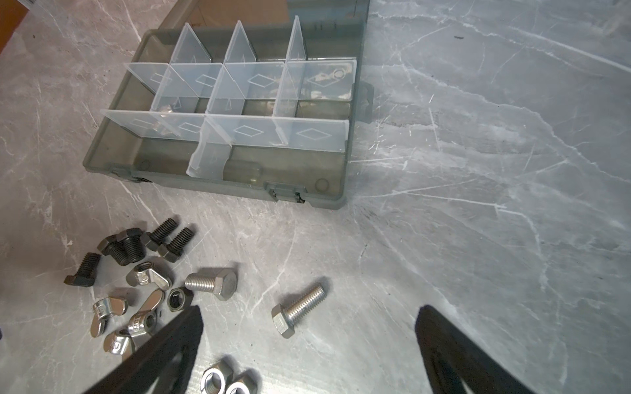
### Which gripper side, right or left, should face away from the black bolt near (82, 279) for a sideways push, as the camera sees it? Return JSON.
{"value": "right"}

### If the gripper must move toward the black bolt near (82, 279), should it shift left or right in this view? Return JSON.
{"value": "left"}

